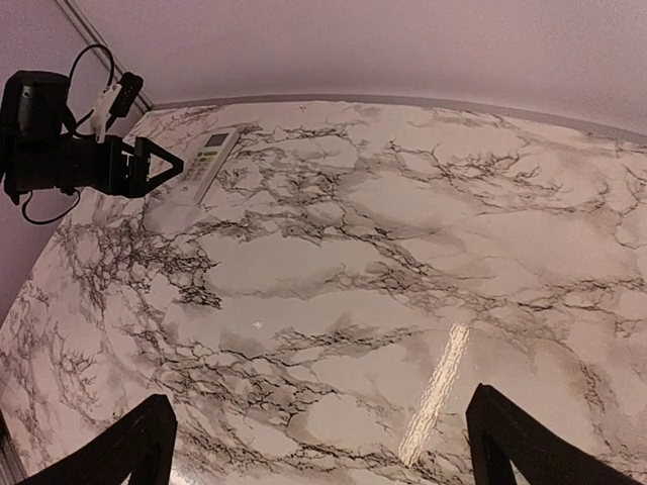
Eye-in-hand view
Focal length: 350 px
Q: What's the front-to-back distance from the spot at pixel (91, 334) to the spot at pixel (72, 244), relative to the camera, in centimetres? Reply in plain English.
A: By about 14.8 cm.
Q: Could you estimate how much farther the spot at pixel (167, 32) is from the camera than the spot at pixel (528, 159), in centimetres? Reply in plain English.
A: 22.8 cm.
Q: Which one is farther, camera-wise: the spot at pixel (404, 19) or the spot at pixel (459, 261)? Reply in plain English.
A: The spot at pixel (404, 19) is the farther one.
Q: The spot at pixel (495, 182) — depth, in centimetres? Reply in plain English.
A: That's 31.0 cm.
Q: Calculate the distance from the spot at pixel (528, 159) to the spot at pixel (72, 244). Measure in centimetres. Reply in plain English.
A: Roughly 72.4 cm.
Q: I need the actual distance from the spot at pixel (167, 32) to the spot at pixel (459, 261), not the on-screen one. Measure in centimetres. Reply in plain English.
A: Roughly 62.9 cm.
